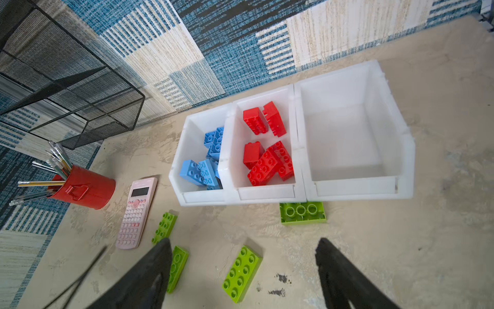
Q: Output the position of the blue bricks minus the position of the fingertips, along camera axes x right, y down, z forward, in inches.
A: [-3.7, -0.5, 10.4]
